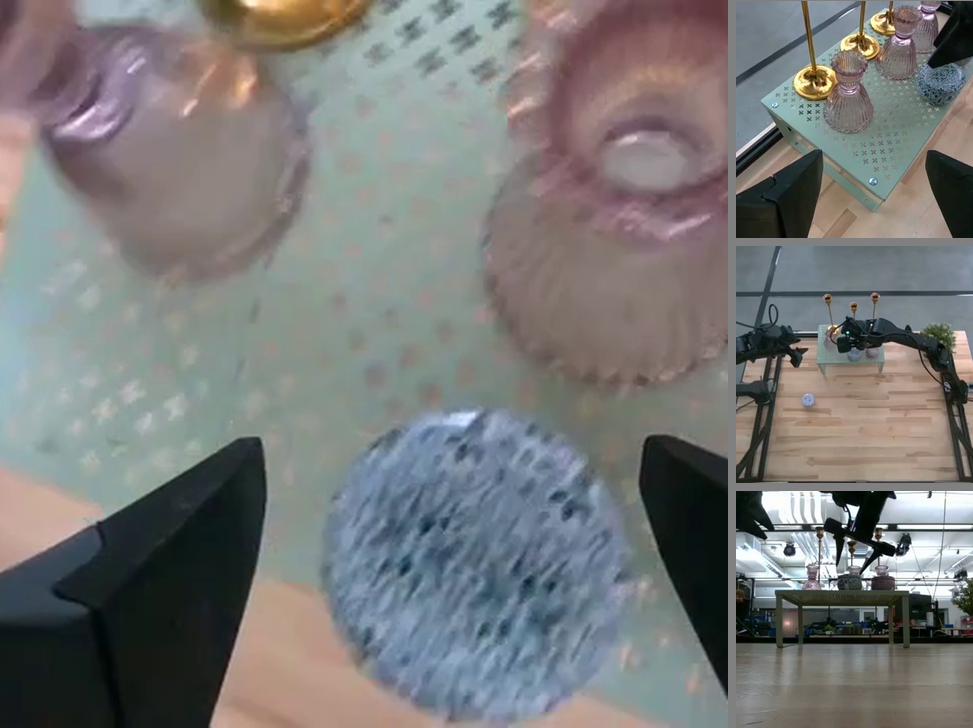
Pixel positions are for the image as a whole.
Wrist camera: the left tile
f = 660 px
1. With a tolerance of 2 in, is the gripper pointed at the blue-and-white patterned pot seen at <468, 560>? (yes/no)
Yes.
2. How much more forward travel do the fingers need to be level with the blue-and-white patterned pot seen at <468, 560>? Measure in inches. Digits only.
0.5
